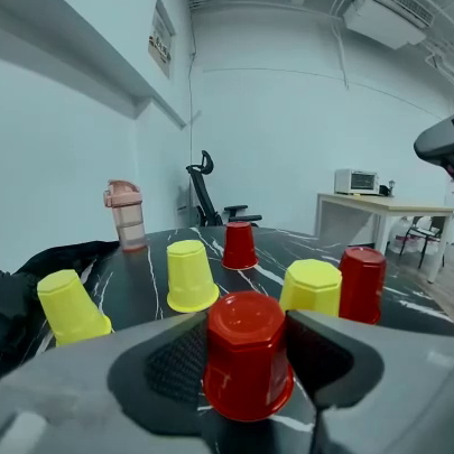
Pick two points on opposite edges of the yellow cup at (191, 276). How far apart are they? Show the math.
Physical size ≈ 5.3 cm
Edge pixels: (168, 276), (211, 276)
Apparent size = 211 - 168 = 43 px
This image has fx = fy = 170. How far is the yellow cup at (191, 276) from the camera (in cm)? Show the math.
Depth = focal length · physical size / apparent size = 170 · 5.3 / 43 = 21.0 cm
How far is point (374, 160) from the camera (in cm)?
167.3
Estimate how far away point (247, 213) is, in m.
1.77
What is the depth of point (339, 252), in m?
0.35
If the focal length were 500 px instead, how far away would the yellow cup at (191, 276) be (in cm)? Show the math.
Depth = focal length · physical size / apparent size = 500 · 5.3 / 43 = 61.6 cm
